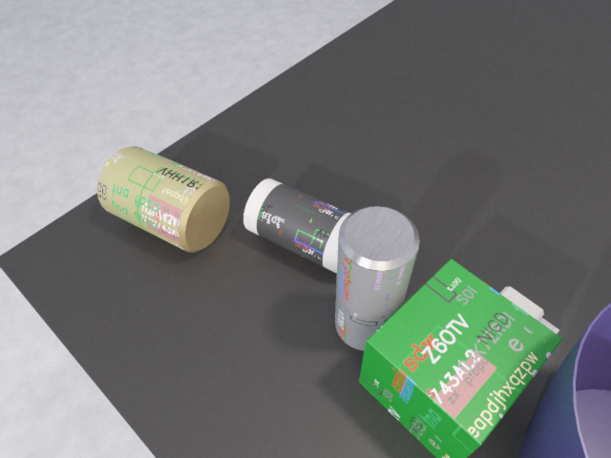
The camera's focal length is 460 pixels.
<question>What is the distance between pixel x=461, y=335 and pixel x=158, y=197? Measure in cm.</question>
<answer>28cm</answer>
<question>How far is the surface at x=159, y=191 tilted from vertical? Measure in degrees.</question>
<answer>67°</answer>
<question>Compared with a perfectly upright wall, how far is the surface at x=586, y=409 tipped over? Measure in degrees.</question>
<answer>90°</answer>
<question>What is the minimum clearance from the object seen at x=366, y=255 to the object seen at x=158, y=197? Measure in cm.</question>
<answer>15cm</answer>
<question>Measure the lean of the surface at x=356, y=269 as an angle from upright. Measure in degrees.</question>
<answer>1°</answer>
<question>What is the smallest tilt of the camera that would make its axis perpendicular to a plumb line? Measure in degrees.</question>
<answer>52°</answer>
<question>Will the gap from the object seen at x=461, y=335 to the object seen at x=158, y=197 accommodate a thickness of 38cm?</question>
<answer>No</answer>
